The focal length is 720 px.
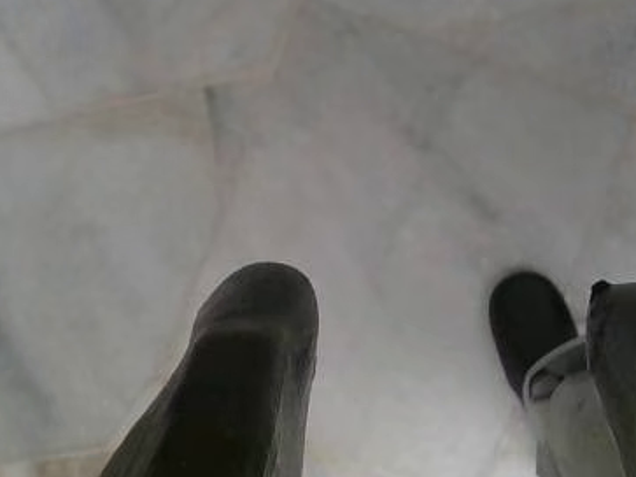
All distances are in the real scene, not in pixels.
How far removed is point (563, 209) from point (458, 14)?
199mm

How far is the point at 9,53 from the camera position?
71.1 centimetres

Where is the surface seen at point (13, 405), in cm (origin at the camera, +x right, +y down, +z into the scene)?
(-30.4, 16.8, 73.7)

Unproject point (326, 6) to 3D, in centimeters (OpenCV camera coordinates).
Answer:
(0.8, -21.3, 64.5)

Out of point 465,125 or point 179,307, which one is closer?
point 465,125

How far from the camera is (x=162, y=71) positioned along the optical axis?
26.78 inches

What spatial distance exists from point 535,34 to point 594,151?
0.118 m

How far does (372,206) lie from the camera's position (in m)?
0.650

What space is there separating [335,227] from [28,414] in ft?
1.199

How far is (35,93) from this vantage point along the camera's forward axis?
70.7 cm

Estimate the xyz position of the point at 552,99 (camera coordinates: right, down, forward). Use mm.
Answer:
(210, -125, 611)

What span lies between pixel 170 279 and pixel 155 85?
18.6 cm

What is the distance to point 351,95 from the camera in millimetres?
646

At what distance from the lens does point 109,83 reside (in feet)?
2.269

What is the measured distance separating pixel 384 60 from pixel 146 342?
1.161 feet

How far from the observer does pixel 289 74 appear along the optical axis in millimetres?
656

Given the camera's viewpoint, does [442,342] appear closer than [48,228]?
Yes

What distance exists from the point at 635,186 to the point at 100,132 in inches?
19.75

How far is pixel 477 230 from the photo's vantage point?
0.632m

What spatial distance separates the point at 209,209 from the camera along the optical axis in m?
0.681
